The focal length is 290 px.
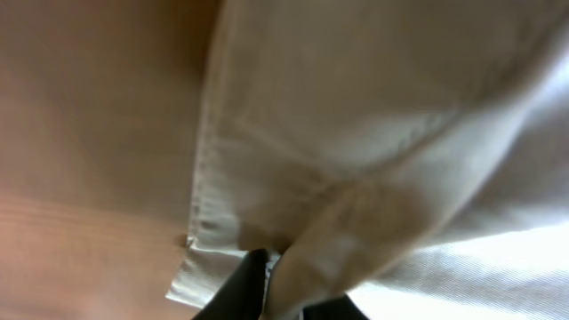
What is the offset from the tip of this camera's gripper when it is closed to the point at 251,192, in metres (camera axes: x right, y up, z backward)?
(-0.008, 0.025, 0.016)

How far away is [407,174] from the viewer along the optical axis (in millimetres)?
75

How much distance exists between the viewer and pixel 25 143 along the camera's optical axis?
0.215ft

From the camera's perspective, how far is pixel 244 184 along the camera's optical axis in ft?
0.250

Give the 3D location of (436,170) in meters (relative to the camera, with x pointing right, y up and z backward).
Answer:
(0.038, -0.002, -0.073)

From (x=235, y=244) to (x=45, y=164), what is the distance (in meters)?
0.057

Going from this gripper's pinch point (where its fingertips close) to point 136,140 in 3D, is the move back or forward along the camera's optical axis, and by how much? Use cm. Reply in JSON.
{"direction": "back", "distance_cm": 3.6}

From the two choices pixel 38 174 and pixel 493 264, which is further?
pixel 493 264

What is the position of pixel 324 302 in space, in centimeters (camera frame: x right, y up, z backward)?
(0.9, -3.3, -6.7)

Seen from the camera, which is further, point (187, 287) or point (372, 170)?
point (187, 287)

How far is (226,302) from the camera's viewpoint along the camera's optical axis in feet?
0.197

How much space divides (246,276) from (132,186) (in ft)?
0.123

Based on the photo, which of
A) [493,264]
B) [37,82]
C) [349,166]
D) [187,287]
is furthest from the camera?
[187,287]

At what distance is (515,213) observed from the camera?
0.255 feet

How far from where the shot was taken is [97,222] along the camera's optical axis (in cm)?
9.6

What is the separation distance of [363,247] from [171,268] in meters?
0.077

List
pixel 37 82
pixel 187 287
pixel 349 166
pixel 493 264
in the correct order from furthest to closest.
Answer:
pixel 187 287
pixel 493 264
pixel 349 166
pixel 37 82

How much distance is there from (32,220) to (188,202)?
6.7 centimetres

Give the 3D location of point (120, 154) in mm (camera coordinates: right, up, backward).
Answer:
(-37, 2, -64)

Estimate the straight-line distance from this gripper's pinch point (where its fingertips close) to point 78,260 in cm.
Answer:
9.4

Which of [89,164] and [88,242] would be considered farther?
[88,242]

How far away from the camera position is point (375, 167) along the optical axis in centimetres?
7.5

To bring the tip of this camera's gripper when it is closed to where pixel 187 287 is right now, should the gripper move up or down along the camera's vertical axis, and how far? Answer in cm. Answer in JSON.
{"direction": "down", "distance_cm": 2.2}

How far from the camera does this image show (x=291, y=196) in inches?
3.23

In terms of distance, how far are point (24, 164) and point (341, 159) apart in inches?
3.17

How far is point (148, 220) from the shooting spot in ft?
0.292
